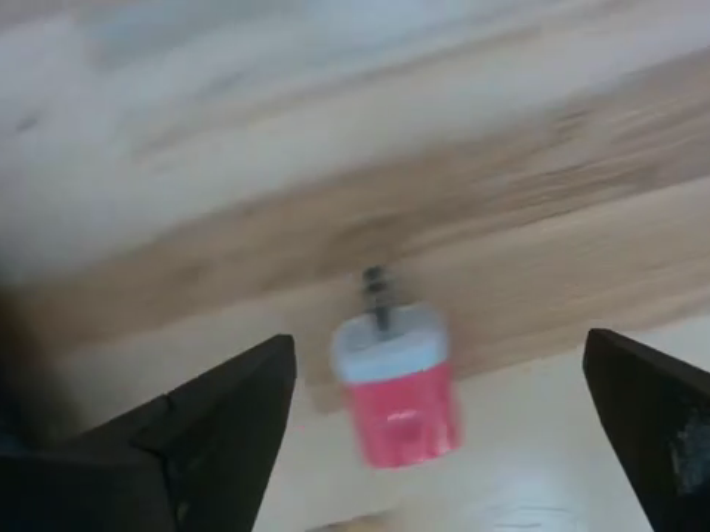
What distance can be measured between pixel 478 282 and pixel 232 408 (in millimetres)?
90

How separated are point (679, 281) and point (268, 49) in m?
0.138

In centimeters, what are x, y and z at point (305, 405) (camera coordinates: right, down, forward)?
(-1.6, 4.7, 16.2)

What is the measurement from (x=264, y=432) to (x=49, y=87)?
0.114m

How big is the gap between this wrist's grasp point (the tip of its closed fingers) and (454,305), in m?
0.041

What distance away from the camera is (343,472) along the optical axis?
169 mm

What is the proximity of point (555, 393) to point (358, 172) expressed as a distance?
0.097 metres

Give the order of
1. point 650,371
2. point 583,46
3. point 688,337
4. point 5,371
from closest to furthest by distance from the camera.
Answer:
1. point 650,371
2. point 583,46
3. point 688,337
4. point 5,371

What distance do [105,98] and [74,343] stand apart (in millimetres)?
78

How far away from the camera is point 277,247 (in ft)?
0.479

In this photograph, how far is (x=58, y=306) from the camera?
158 mm

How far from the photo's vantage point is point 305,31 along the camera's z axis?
127 millimetres

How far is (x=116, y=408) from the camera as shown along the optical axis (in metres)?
0.168

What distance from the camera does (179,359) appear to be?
161 millimetres

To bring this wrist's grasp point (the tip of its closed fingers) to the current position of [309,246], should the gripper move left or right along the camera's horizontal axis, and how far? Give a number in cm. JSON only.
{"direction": "left", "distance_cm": 3.4}

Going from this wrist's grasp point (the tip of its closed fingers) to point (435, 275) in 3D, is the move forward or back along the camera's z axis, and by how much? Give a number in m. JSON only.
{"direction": "forward", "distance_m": 0.037}

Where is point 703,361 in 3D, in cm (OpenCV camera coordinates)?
(11.5, 3.2, 14.6)

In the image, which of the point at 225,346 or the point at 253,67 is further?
the point at 225,346

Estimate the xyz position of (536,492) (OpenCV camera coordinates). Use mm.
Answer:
(66, 82, 166)

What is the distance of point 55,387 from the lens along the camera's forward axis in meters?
0.167

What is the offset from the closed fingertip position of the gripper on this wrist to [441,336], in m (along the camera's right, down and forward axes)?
(0.003, 0.000, 0.025)

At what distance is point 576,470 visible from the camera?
0.162 meters

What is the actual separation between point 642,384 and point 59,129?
0.517 feet

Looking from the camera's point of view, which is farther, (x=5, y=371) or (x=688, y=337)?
(x=5, y=371)

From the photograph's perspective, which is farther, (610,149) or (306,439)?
(306,439)

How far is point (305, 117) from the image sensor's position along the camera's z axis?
134 millimetres

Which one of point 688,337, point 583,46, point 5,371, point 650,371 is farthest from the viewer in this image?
point 5,371
